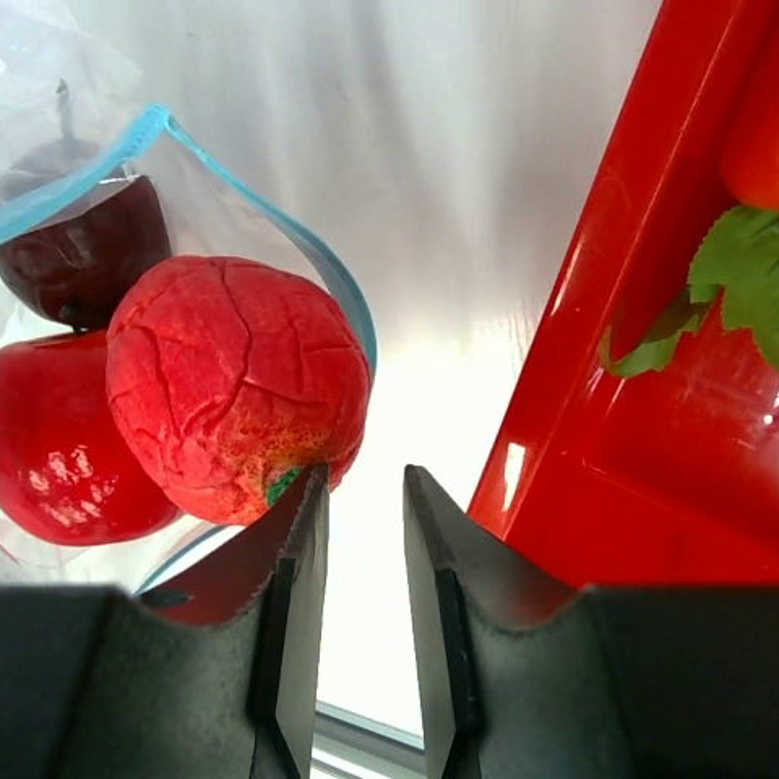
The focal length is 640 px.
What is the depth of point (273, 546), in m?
0.096
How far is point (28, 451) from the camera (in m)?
0.155
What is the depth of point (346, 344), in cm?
14.8
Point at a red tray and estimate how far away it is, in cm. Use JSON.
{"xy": [698, 471], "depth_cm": 21.1}
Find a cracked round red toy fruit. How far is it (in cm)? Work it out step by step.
Pixel: (241, 380)
Edges: (120, 428), (350, 330)
Apparent size = sqrt((350 - 120)^2 + (428 - 330)^2) = 250 px
True size ≈ 5.6 cm
Distance = focal length * true size / apparent size = 640 * 5.6 / 250 = 14.3 cm
